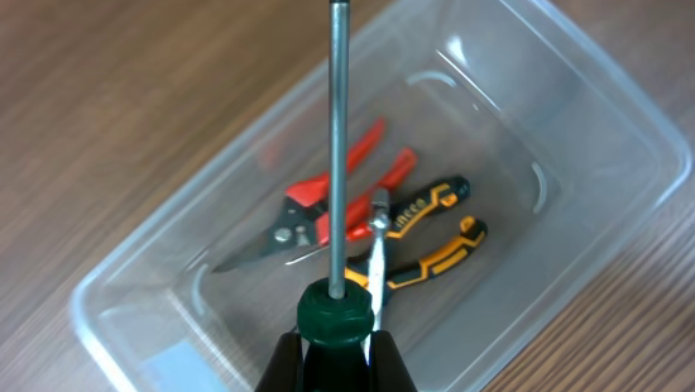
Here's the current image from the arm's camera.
In the real scene, the spot at <291, 172> and the spot at <226, 329> are separated by 0.129 m, point to point.
In the real scene, the spot at <47, 383> and the spot at <221, 175> are separated by 0.228 m, point to point.
In the real scene, the spot at <329, 311> and the spot at <308, 205> are separated by 0.226 m, point to point.
The spot at <221, 175> lies at roughly 0.233 m from the camera.
The camera is separated from the spot at <291, 172> by 0.322 m.
Along the camera's viewing axis, the spot at <47, 383> is 0.299 m out.
The spot at <308, 205> lies at roughly 0.305 m from the camera.
